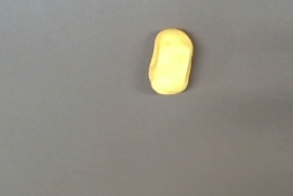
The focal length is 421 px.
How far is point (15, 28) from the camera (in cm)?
62.6
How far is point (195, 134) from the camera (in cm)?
65.0
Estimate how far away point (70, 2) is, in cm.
61.4
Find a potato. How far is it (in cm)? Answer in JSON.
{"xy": [171, 61], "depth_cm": 58.0}
